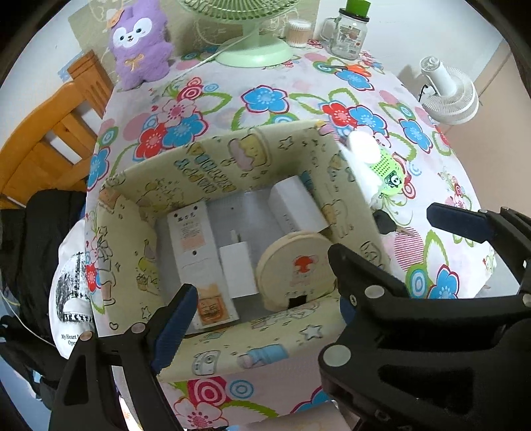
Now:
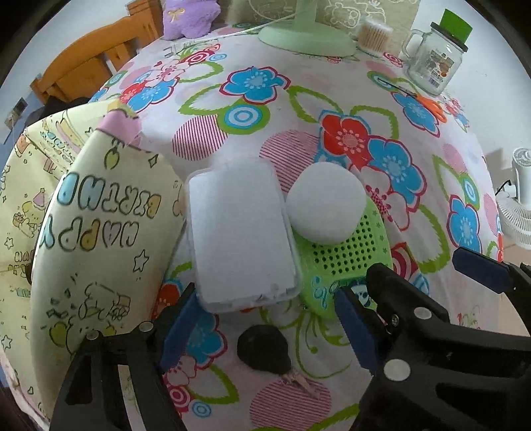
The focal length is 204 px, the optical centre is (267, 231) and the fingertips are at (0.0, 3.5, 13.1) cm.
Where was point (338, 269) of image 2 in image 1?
[382, 173]
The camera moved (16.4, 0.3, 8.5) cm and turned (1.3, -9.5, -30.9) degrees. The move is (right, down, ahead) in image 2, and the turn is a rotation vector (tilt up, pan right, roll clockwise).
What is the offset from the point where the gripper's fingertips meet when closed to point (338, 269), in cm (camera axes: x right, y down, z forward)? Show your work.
Same point in image 1: (382, 173)
Lens distortion: too large to triangulate
Depth by eye ≈ 12.4 cm
Right of the camera ≈ 4.6 cm
Down from the camera ≈ 2.4 cm
Offset = (right, down, depth) − fingertips = (4.6, 2.4, 12.4) − (0.0, 3.5, 13.1) = (4.6, -1.1, -0.7) cm
Is that point where the fingertips would close? maybe
